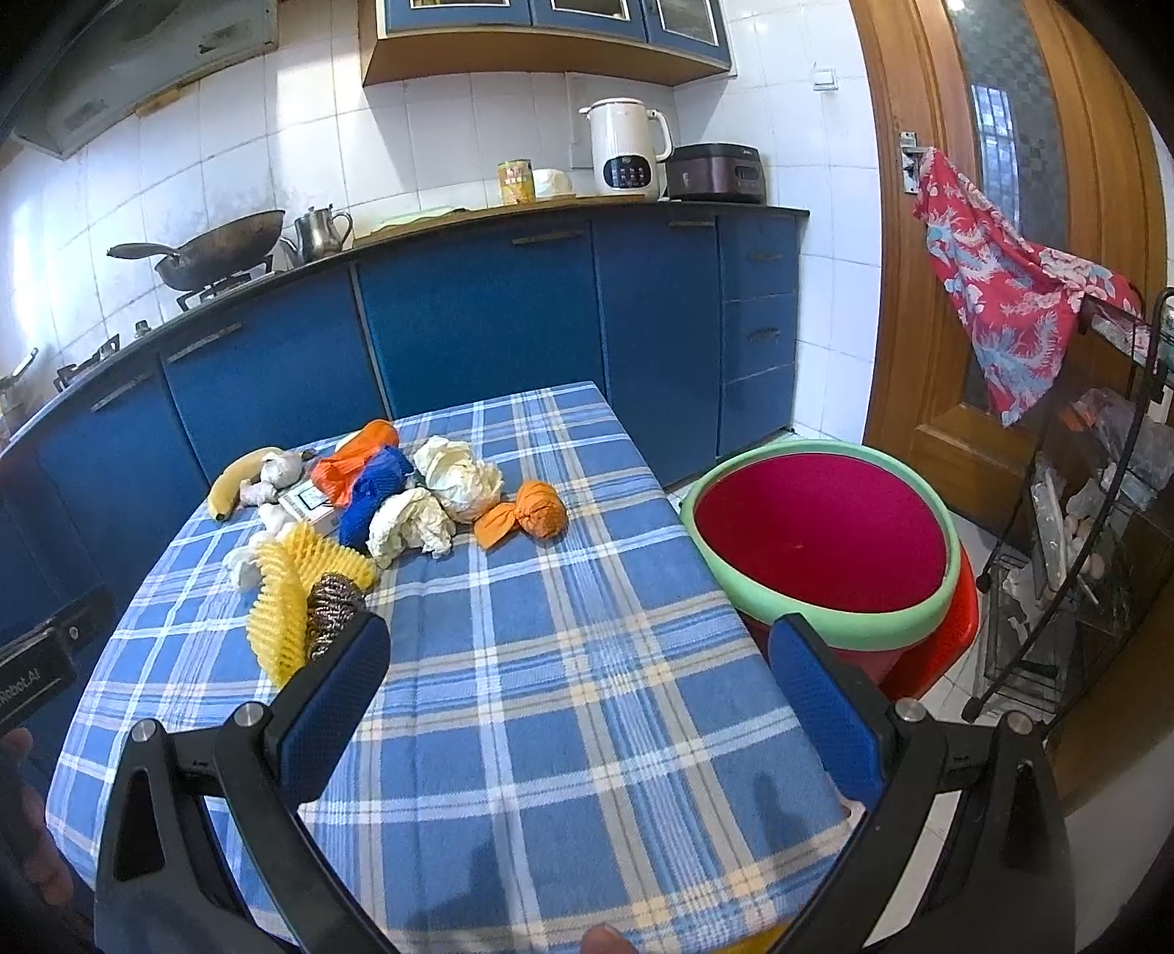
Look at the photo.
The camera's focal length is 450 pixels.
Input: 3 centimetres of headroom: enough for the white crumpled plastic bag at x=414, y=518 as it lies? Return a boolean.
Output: False
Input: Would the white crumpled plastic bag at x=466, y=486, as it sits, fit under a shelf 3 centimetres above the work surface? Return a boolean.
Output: False
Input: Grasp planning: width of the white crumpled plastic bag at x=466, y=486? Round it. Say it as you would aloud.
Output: Four centimetres
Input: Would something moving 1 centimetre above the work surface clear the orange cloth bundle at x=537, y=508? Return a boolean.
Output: False
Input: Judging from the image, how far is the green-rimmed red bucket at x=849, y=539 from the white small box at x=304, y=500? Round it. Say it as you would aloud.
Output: Fifty-five centimetres
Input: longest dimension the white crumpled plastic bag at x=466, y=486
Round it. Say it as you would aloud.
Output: Seven centimetres
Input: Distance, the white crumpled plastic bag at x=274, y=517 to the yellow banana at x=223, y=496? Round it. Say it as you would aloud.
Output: Nineteen centimetres
